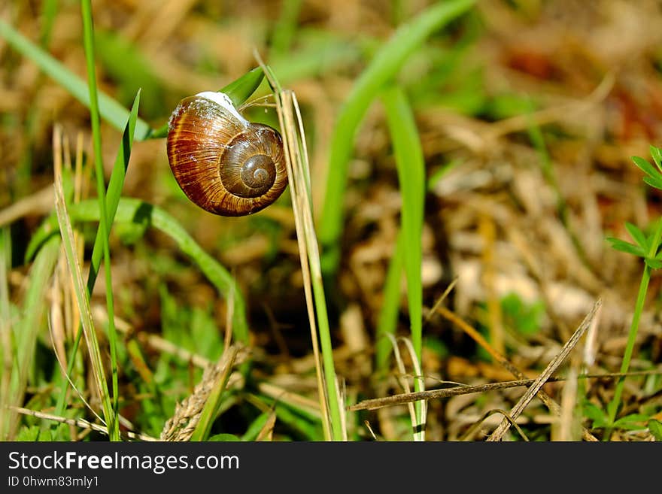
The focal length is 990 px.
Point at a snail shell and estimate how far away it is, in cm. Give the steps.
Location: (224, 156)
Edge pixels: (176, 107), (271, 202)
Span in pixels = √((271 − 176)² + (202 − 107)²) = 134 px
Real span ≈ 2.1 cm
Depth = focal length × real span ÷ span in pixels = 990 × 2.1 ÷ 134 = 15.5 cm
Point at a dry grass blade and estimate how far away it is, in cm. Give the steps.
Location: (308, 253)
Edge pixels: (257, 55), (335, 437)
Span in pixels = √((335 − 257)² + (437 − 55)²) = 390 px
Real span ≈ 6.3 cm
Depth = focal length × real span ÷ span in pixels = 990 × 6.3 ÷ 390 = 16.0 cm
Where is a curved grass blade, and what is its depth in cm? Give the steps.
Location: (411, 210)
Edge pixels: (396, 86), (420, 423)
Span in pixels = √((420 − 396)² + (423 − 86)²) = 338 px
Real span ≈ 6.5 cm
Depth = focal length × real span ÷ span in pixels = 990 × 6.5 ÷ 338 = 19.0 cm
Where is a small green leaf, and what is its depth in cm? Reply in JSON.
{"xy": [244, 86], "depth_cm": 15.5}
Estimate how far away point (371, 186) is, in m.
0.28
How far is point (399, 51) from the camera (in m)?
0.20
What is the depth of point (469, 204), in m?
0.26
